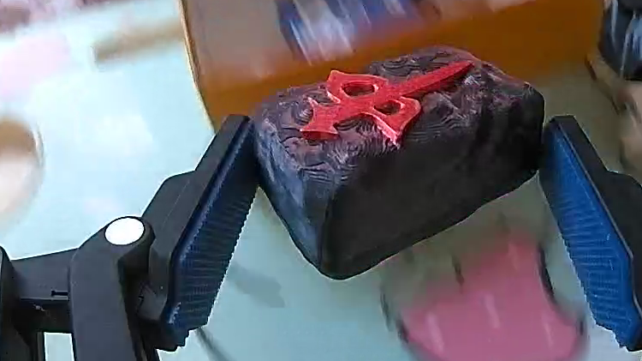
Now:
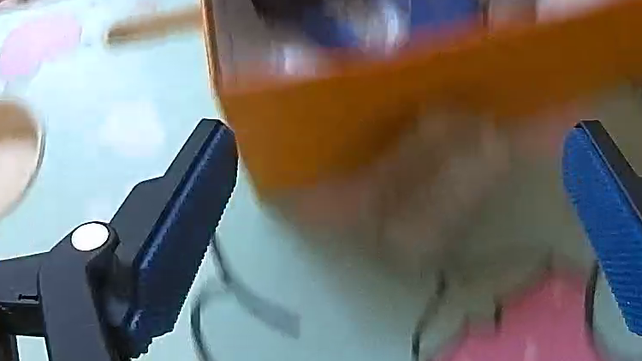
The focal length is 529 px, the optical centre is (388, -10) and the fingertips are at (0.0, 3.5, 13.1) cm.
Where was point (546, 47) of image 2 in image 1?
[494, 35]
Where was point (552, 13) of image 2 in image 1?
[500, 5]
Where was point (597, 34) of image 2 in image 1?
[541, 21]
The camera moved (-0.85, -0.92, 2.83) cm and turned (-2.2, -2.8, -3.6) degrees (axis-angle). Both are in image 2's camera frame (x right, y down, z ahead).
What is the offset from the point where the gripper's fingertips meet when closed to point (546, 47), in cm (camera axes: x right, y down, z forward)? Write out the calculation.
In image 1: (494, 35)
Lens distortion: too large to triangulate
Estimated depth ≈ 18.8 cm
Right of the camera ≈ 5.8 cm
Down from the camera ≈ 2.1 cm
Offset = (right, down, depth) − fingertips = (5.8, 2.1, 18.8) − (0.0, 3.5, 13.1) = (5.8, -1.4, 5.7) cm
Would the fingertips close on that exact spot? no
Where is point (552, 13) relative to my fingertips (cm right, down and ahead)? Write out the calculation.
In image 1: (500, 5)
Lens distortion: too large to triangulate
Estimated depth ≈ 17.7 cm
Right of the camera ≈ 5.7 cm
Down from the camera ≈ 0.8 cm
Offset = (right, down, depth) − fingertips = (5.7, 0.8, 17.7) − (0.0, 3.5, 13.1) = (5.7, -2.7, 4.6) cm
Would the fingertips close on that exact spot? no
